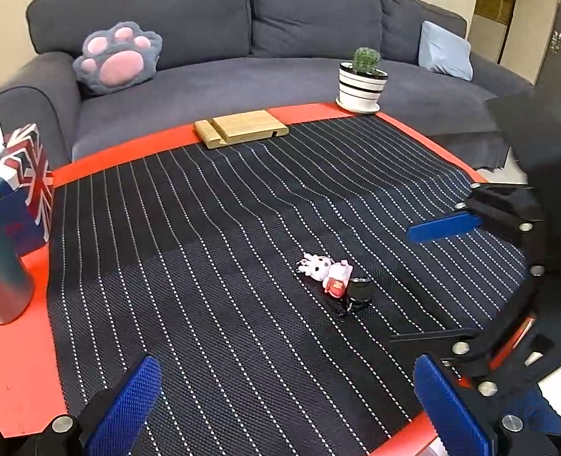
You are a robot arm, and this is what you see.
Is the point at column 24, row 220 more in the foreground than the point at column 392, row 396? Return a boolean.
false
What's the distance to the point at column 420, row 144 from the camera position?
around 0.511m
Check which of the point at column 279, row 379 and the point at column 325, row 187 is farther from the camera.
the point at column 325, row 187
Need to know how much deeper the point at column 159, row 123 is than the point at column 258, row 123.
around 0.131m
